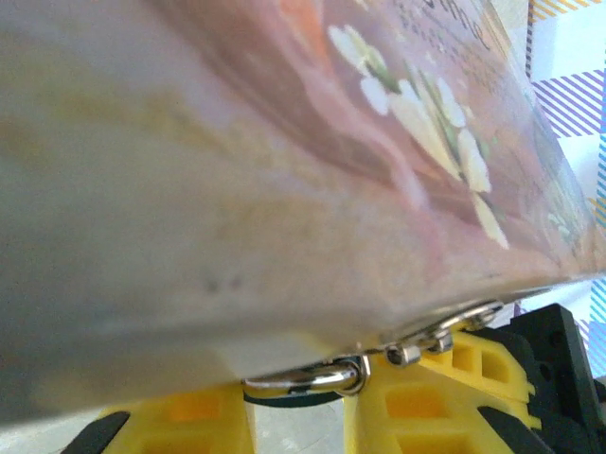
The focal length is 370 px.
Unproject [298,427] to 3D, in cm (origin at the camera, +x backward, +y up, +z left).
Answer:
(-23.7, -12.8, -0.1)

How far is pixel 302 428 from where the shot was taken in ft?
0.787

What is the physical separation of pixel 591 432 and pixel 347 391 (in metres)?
0.118

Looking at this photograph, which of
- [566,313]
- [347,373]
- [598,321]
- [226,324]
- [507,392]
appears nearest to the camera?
[226,324]

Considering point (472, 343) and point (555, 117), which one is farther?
point (555, 117)

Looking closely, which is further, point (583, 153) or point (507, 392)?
point (583, 153)

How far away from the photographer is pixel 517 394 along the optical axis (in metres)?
0.128

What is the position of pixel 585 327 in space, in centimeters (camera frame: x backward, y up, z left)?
(-53.2, -14.4, -41.7)

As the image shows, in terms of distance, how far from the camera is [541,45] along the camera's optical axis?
0.551 metres

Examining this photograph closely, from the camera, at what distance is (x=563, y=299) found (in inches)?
21.58

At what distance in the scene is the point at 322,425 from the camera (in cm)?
25.3

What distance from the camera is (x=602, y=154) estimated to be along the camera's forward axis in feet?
1.664

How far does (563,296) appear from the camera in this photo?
0.549 meters

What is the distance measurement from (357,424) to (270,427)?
0.185 metres

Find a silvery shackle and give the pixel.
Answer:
(303, 381)

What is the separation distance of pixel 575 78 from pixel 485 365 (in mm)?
571

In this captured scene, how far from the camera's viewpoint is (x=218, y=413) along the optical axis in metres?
0.064

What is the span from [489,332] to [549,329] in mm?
35
